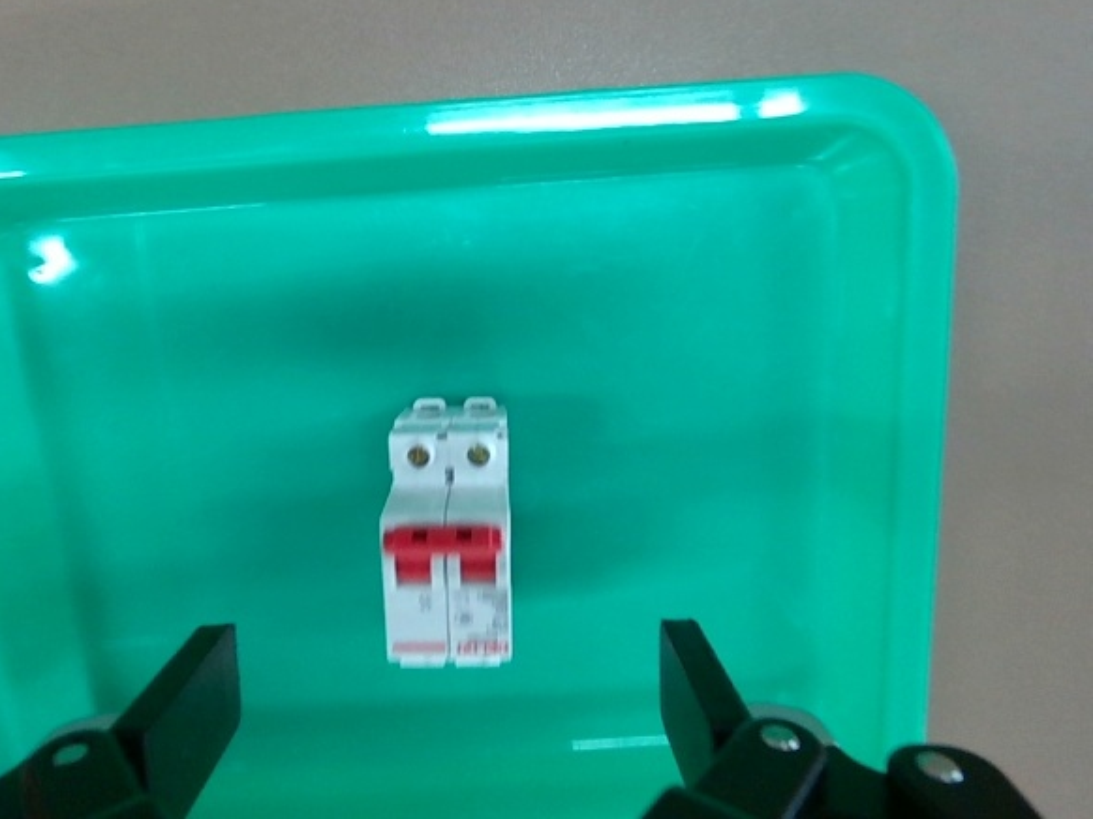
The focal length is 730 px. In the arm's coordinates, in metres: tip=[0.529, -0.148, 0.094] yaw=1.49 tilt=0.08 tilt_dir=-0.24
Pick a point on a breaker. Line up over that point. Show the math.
Breaker: pixel (444, 523)
Where the gripper would land: (457, 558)
Offset right in the image ≈ -0.004 m
Offset up in the image ≈ 0.010 m
Image right, in the arm's axes = (cos(yaw), sin(yaw)) = (cos(1.49), sin(1.49)) = (0.081, 0.997)
Image up, in the arm's axes = (-sin(yaw), cos(yaw)) = (-0.997, 0.081)
Move = offset right * image right + offset up * image up = -0.004 * (0.081, 0.997) + 0.010 * (-0.997, 0.081) = (-0.010, -0.003) m
Goal = tip + move = (0.529, -0.148) + (-0.010, -0.003) = (0.519, -0.151) m
Distance to move = sqrt((-0.010)^2 + (-0.003)^2) = 0.010 m
Lined up before moving (within 0.02 m)? 0.010 < 0.02, so yes
